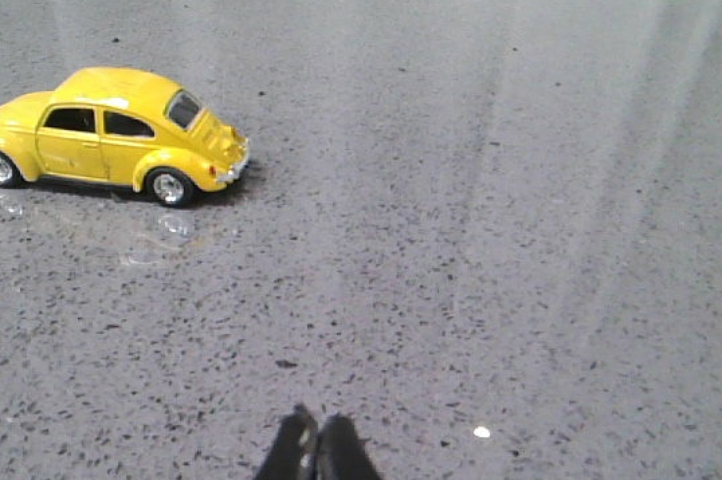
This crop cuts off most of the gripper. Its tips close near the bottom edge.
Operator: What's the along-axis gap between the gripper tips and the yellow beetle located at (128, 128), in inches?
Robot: 6.0 in.
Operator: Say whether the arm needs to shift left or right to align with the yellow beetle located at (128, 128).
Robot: Left.
